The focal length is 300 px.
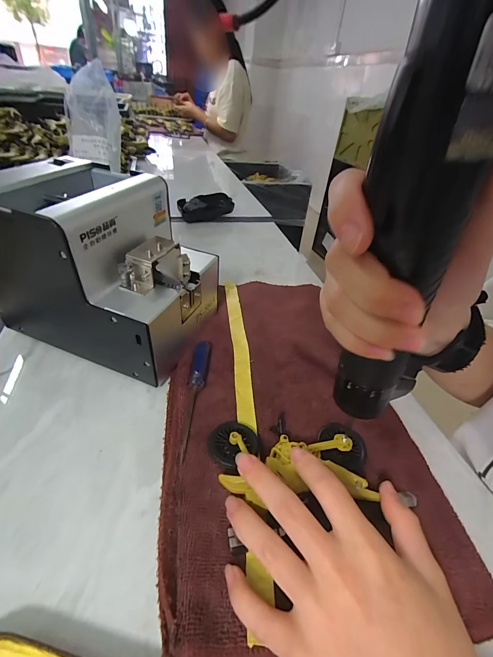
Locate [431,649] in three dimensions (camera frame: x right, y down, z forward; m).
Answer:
(0.081, 0.140, 0.132)

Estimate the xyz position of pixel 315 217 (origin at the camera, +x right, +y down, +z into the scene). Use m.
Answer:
(0.624, -1.006, 2.742)

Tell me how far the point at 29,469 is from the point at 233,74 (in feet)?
5.09

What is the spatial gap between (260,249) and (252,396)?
321mm

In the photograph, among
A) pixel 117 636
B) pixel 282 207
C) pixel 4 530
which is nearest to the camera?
pixel 117 636

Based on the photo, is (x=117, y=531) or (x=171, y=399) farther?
(x=171, y=399)

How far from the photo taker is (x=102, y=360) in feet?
0.93

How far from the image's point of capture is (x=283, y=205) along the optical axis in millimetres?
1302

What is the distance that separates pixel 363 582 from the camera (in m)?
0.15

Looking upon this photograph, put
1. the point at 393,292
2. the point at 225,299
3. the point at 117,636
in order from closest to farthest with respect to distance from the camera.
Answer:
the point at 393,292 < the point at 117,636 < the point at 225,299

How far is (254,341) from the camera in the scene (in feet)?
1.05

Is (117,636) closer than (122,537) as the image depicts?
Yes

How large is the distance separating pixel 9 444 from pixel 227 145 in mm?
1581

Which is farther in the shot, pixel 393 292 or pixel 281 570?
pixel 281 570

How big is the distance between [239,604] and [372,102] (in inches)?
84.82

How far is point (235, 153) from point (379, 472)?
1.61m

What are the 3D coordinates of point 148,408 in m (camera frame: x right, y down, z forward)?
(-0.084, 0.069, 0.260)

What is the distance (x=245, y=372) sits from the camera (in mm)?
288

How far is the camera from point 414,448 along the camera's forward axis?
243mm

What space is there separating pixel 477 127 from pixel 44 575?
28.6 cm

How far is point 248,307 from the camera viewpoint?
36.4cm

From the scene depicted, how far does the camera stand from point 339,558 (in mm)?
155

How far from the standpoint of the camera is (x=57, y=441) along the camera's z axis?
0.23m
